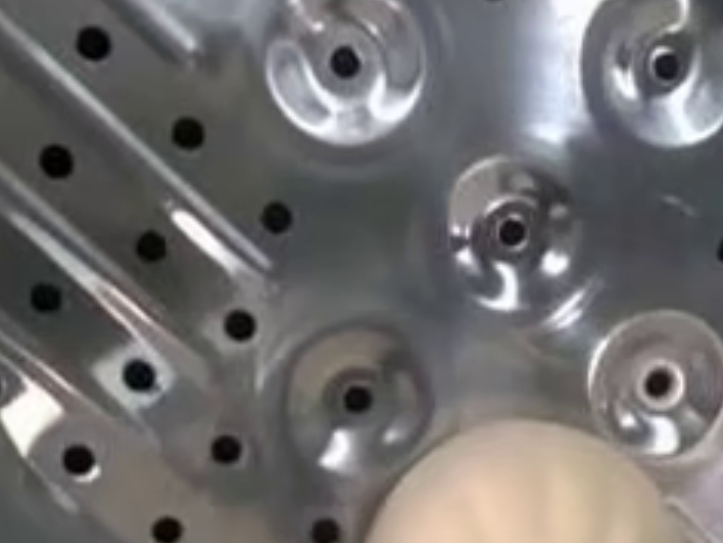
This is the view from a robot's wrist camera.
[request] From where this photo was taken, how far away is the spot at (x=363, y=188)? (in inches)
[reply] 8.9 inches
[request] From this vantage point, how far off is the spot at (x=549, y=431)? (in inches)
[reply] 9.5 inches
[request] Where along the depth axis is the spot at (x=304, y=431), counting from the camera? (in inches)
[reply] 9.1 inches
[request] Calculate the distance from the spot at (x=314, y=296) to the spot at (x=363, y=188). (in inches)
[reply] 1.0 inches
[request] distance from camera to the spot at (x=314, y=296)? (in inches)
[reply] 9.0 inches
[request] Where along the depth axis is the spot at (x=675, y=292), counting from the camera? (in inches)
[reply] 9.2 inches
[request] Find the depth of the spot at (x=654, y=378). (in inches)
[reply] 9.2 inches
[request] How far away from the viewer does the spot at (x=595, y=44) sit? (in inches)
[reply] 9.0 inches
